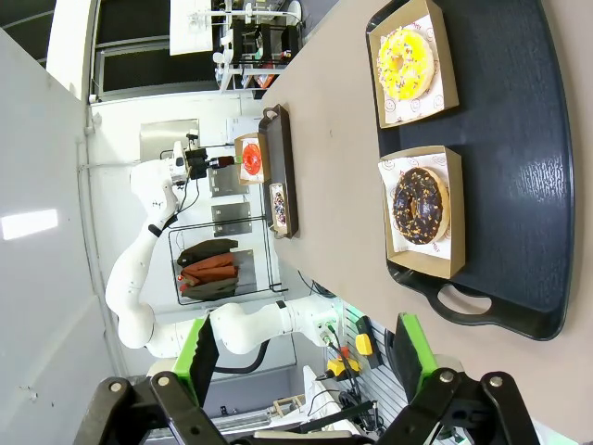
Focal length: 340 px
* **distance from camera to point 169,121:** 3959 mm
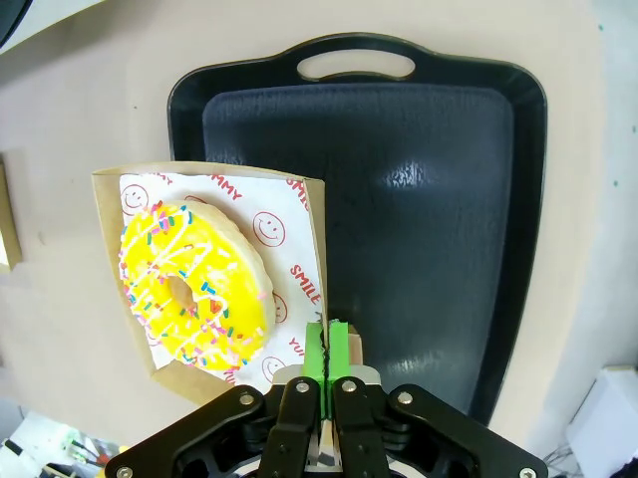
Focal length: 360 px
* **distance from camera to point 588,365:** 1324 mm
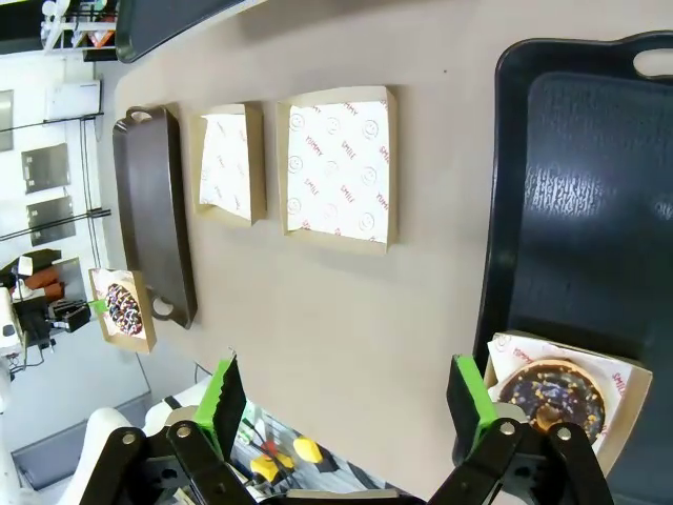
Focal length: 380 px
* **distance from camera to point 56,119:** 2774 mm
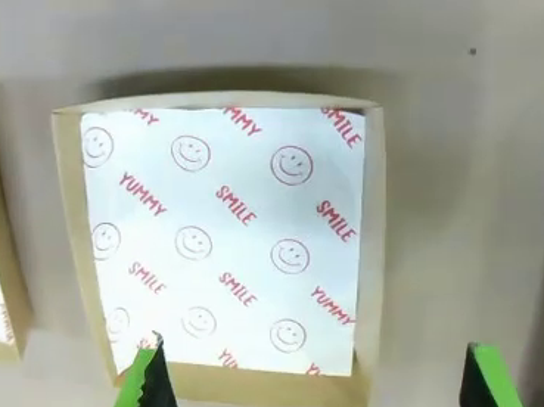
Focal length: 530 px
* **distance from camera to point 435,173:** 217 mm
